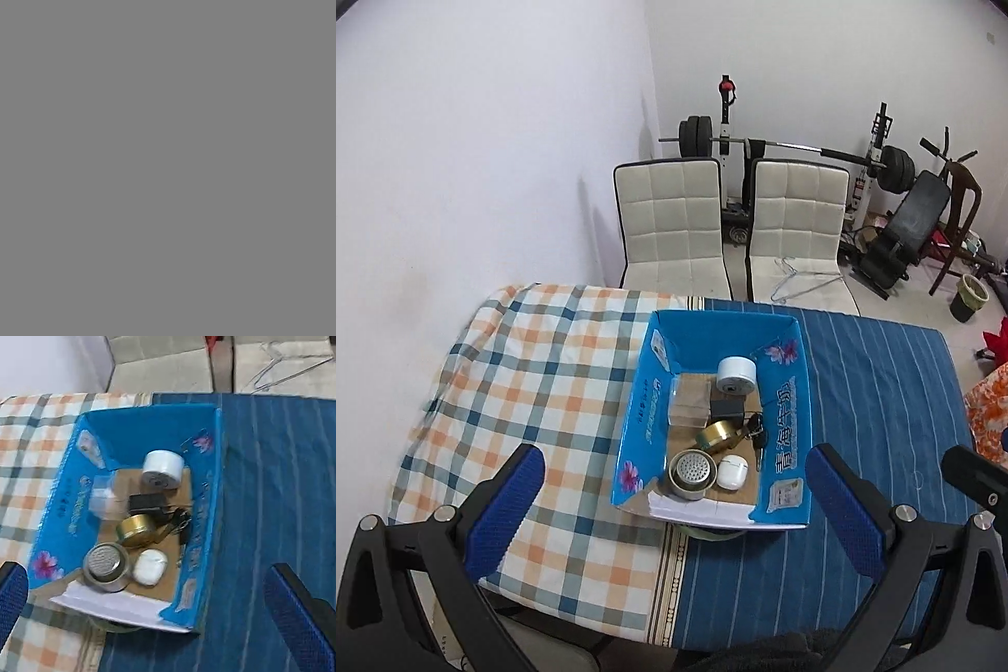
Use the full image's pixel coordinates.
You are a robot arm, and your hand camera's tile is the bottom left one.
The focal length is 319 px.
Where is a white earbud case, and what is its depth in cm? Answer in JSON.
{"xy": [150, 567], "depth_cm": 47.4}
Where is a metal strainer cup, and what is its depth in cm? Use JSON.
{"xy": [107, 566], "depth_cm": 45.6}
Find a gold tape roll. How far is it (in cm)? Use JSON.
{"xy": [139, 530], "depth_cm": 48.3}
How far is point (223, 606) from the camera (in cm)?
43.4
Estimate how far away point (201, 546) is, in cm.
41.2
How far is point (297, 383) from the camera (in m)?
0.958
